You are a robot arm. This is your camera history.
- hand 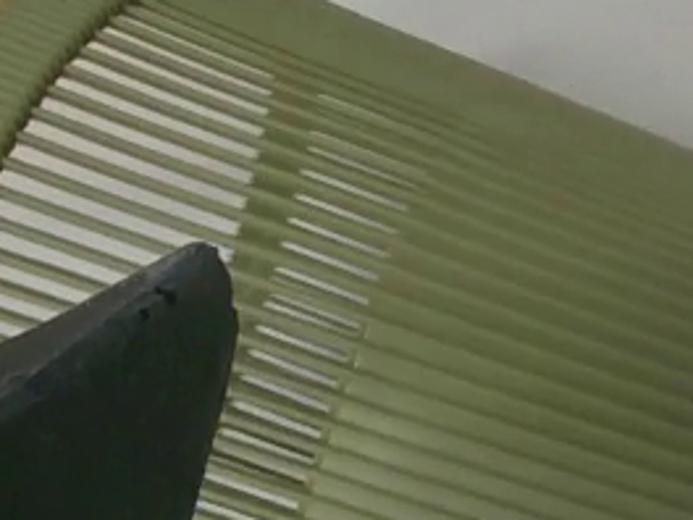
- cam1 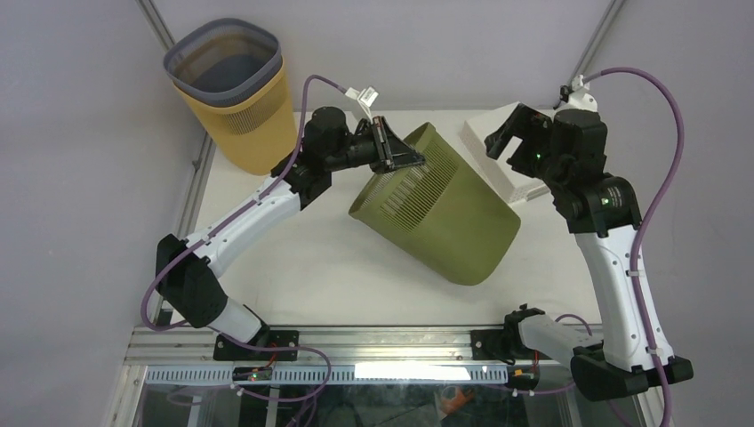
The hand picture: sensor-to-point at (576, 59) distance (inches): 21.8
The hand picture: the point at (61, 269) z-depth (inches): 9.5
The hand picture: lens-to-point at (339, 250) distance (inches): 9.5
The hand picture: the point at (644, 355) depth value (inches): 9.1
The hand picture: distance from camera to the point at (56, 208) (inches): 9.5
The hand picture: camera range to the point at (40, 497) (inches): 4.0
